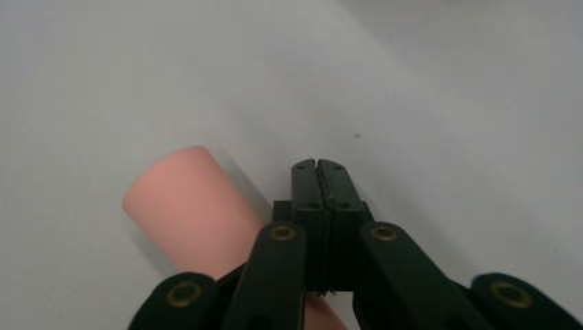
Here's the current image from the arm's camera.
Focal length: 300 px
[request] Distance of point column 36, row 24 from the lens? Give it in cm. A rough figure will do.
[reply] 12 cm.
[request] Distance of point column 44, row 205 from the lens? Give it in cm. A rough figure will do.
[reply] 11 cm.
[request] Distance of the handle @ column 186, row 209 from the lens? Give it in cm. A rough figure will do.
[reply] 10 cm.
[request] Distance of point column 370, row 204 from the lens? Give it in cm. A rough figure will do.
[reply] 11 cm.
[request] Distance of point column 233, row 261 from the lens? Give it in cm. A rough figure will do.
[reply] 8 cm.
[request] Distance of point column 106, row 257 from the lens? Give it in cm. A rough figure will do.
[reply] 10 cm.
